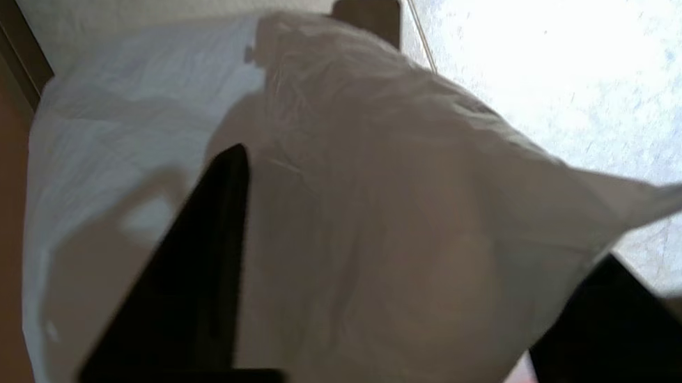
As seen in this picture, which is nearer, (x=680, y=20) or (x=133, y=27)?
(x=680, y=20)

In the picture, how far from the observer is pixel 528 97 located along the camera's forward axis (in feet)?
1.109

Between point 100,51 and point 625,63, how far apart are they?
1.352 feet

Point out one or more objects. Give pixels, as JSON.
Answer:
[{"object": "new bag", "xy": [361, 198]}]

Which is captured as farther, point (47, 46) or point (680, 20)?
point (47, 46)

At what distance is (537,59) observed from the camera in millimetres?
329

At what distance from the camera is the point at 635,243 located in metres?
0.362

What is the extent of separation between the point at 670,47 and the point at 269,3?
27.9 cm

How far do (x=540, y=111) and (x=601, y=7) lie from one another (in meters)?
0.077

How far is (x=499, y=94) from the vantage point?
34.0 cm

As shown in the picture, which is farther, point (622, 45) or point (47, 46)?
point (47, 46)

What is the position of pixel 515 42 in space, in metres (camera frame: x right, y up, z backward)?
(0.123, 0.105, -0.326)

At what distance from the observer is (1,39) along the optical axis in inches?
14.52

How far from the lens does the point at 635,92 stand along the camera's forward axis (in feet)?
1.068

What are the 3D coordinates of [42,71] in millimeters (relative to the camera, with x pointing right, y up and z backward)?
(-269, 108, -393)

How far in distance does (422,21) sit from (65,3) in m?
0.304

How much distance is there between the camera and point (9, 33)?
1.228 ft

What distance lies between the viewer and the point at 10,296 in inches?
11.97
